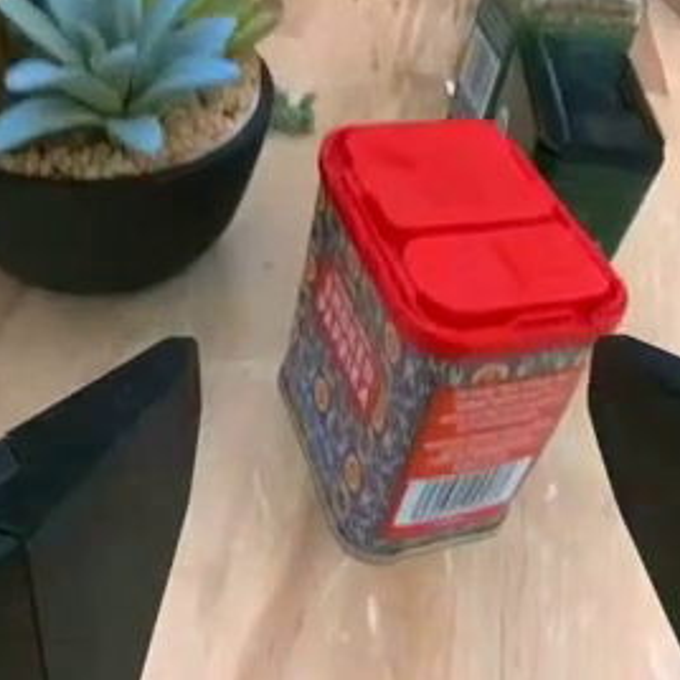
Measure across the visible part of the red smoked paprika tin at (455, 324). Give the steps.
True size ≈ 9.8 cm
Edge pixels: (414, 547), (492, 125)
Size in pixels = sqrt((492 - 414)^2 + (547 - 125)^2) = 429 px
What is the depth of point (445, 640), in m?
0.18
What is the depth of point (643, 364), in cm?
9.4
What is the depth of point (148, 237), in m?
0.21
